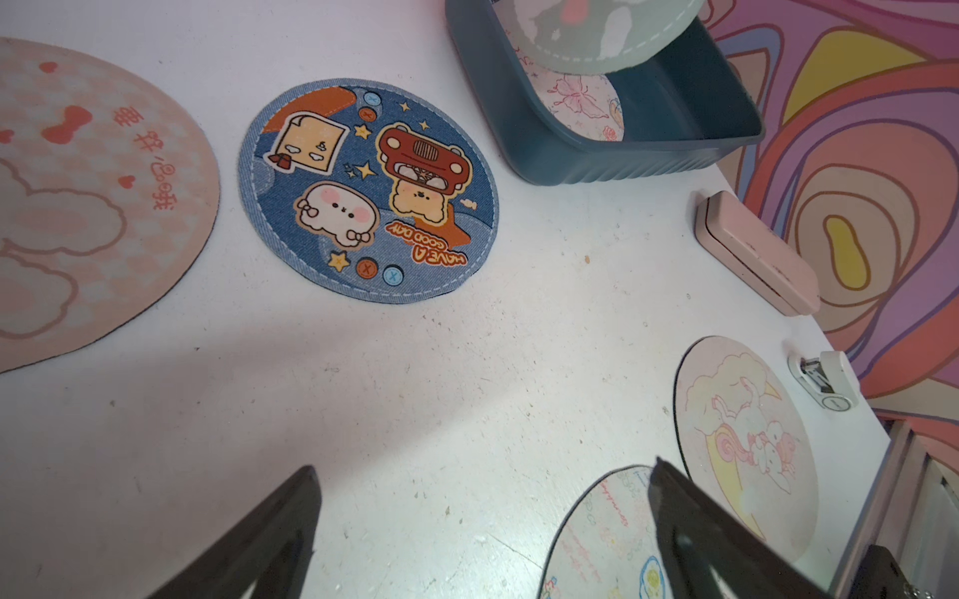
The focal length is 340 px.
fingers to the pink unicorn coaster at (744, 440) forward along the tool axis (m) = 0.15
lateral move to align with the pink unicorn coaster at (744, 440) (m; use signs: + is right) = +0.24
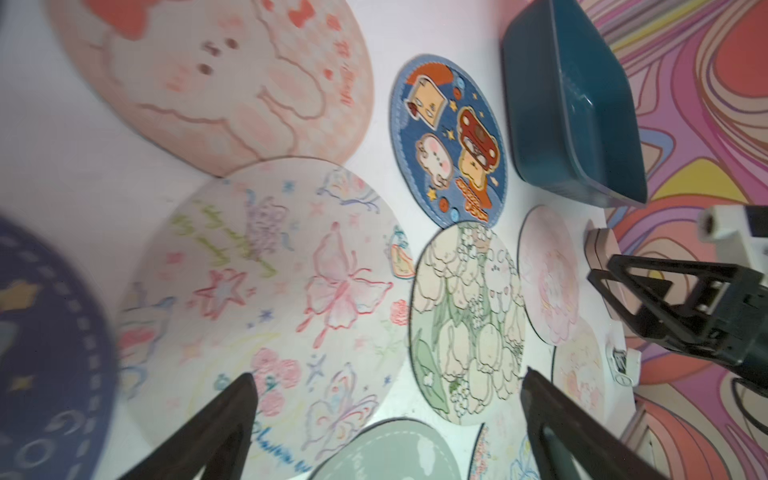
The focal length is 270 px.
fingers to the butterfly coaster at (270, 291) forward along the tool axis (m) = 0.07
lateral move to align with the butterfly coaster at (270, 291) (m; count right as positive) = -0.07
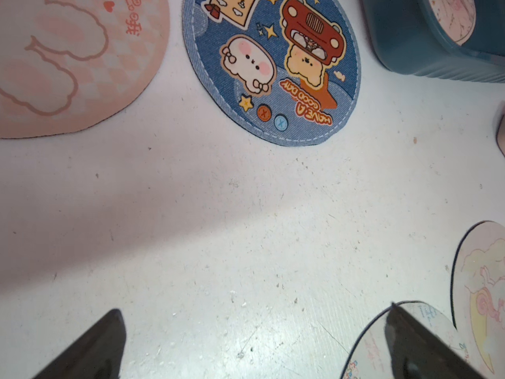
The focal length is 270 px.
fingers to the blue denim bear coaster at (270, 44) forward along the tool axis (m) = 0.20
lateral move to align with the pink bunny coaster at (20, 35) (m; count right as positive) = -0.14
